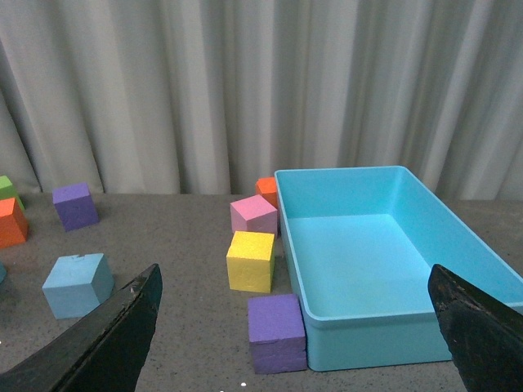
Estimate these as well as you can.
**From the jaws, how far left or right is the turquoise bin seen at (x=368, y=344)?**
right: 10 cm

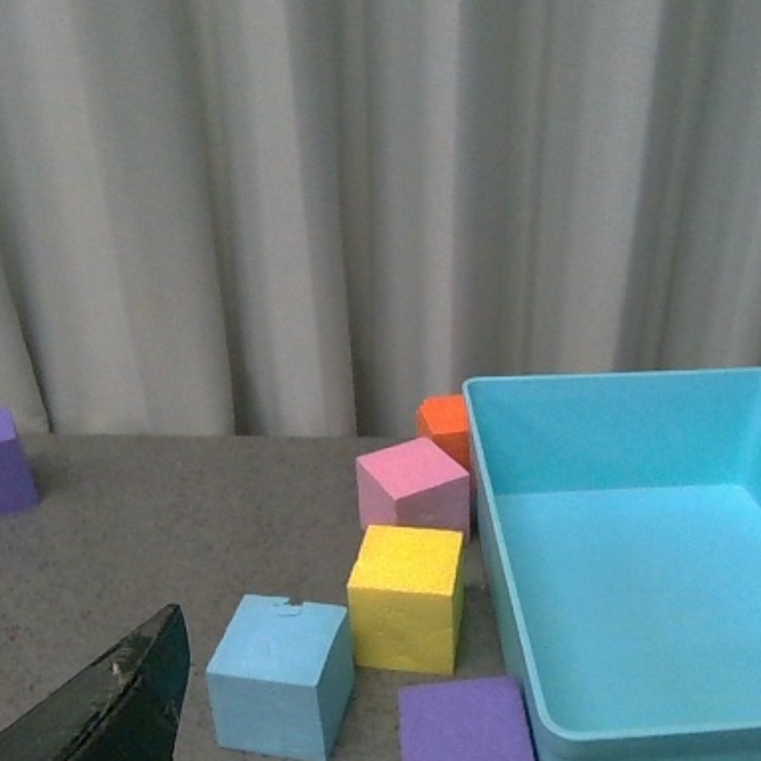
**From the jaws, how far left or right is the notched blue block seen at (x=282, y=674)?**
left: 8 cm

